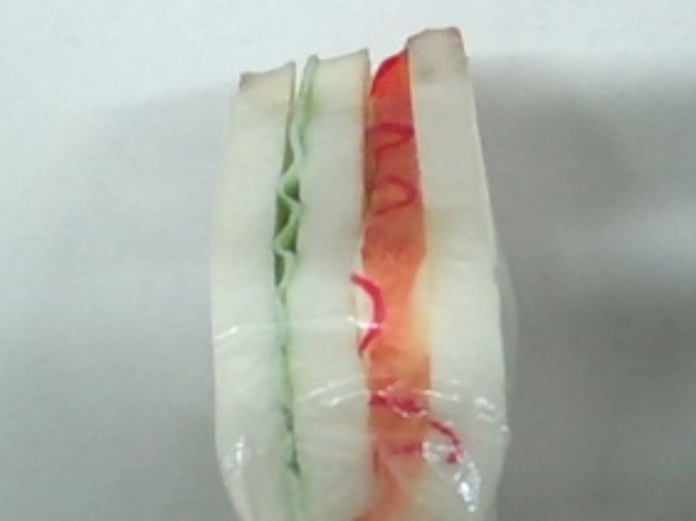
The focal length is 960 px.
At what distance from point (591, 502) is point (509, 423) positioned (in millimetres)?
36

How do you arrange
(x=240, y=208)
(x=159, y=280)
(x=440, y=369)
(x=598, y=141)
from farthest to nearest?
(x=159, y=280) → (x=598, y=141) → (x=240, y=208) → (x=440, y=369)

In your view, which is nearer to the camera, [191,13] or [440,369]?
[440,369]

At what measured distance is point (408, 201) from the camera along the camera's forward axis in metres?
0.139

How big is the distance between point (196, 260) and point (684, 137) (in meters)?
0.133

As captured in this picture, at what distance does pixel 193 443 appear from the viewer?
0.921ft

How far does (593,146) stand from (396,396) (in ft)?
0.453

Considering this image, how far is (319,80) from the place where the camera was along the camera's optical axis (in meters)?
0.163

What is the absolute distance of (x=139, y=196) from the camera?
0.852ft

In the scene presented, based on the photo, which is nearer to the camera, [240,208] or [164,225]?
[240,208]

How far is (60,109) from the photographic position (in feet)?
0.835

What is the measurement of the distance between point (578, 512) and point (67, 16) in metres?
0.195

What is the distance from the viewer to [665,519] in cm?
27.3

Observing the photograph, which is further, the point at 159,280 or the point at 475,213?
the point at 159,280

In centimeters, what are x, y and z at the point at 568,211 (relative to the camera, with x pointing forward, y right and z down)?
(24.8, 5.8, -1.3)

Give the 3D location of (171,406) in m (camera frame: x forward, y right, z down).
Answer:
(0.278, -0.050, 0.042)

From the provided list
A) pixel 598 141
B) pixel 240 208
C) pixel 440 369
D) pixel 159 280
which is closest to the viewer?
pixel 440 369

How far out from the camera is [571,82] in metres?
0.239

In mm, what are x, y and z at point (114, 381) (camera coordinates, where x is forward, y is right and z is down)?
(277, -66, 35)

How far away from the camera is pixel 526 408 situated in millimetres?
267

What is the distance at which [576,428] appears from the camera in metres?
0.267

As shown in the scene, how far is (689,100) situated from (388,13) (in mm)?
78

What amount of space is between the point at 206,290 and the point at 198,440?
4.7 cm
